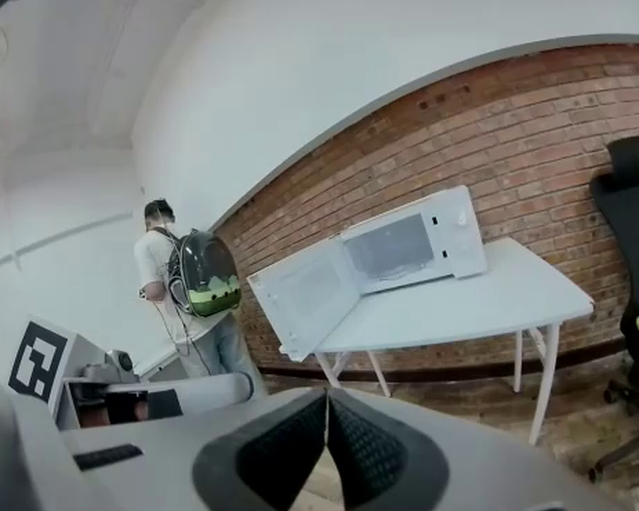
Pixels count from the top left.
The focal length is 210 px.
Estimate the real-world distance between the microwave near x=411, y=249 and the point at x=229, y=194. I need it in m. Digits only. 1.117
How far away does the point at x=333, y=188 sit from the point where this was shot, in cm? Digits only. 104.0
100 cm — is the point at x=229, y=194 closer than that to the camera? no
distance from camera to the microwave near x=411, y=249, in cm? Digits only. 62.9
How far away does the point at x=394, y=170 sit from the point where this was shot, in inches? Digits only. 34.1
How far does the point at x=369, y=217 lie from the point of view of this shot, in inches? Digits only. 38.7
